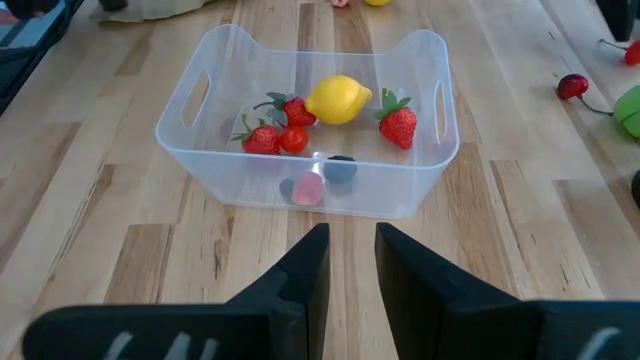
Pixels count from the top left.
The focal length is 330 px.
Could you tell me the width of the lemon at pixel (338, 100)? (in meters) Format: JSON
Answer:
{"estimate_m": 0.044}
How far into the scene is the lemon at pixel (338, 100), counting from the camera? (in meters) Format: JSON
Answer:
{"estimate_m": 0.276}
